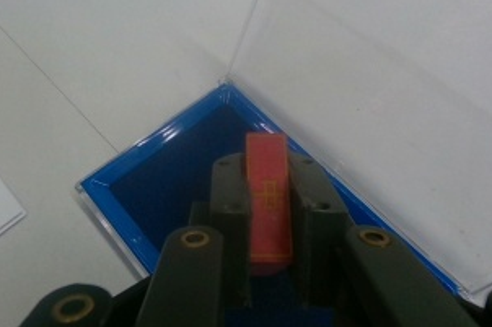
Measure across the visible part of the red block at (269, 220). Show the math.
True size ≈ 3.7 cm
Edges: (265, 134), (272, 273)
Apparent size = sqrt((272 - 265)^2 + (273 - 134)^2) = 139 px
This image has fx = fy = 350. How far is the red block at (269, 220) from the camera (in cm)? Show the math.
Distance = focal length * true size / apparent size = 350 * 3.7 / 139 = 9.3 cm
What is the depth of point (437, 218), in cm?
16.0
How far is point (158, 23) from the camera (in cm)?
21.3
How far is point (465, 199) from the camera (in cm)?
16.5
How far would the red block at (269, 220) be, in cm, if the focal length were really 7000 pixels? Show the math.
Distance = focal length * true size / apparent size = 7000 * 3.7 / 139 = 186.3 cm
